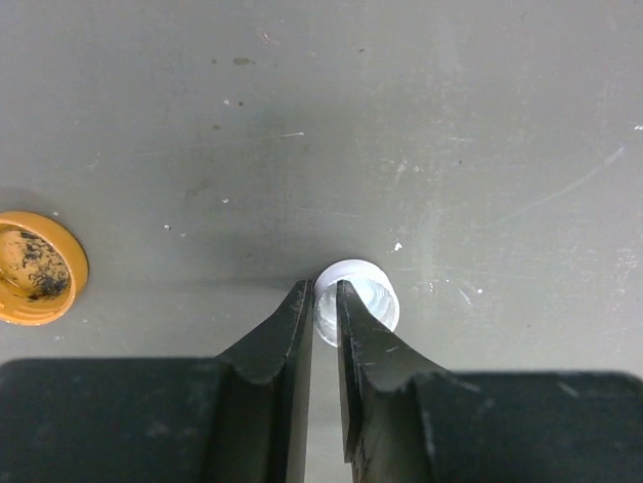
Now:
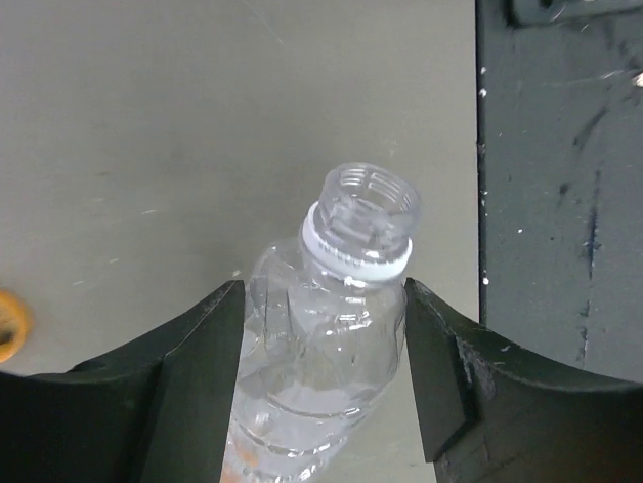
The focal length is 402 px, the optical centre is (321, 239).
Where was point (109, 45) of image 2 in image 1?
out of view
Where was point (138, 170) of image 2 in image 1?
[296, 65]
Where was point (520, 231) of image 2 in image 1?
out of view
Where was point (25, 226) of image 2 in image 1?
[103, 128]
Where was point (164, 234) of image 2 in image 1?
[309, 173]
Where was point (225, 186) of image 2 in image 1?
[422, 112]
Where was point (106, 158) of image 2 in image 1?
[252, 36]
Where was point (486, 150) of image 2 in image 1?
out of view
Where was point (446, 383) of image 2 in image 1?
on the gripper
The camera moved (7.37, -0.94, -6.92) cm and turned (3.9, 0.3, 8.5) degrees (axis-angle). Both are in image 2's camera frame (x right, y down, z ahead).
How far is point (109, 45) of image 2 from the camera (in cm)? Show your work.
In image 1: out of view, so can't triangulate
Depth by eye ~ 17.5 cm
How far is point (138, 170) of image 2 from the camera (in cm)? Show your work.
In image 1: (296, 65)
Lens distortion: small
Corrected for the turn = (296, 65) rotated by (-3.9, -0.3, -8.5) degrees = (272, 102)
Shift in x = 272 - 138 = 134 px
Pixels from centre = 272 - 321 = -49 px
Depth = (focal length * move right - pixels from centre * move ahead) / shift = (402 * 7.37 - (-49) * (-6.92)) / 134 = (2962.74 - 339.08) / 134 = 2623.66 / 134 = 19.6 cm
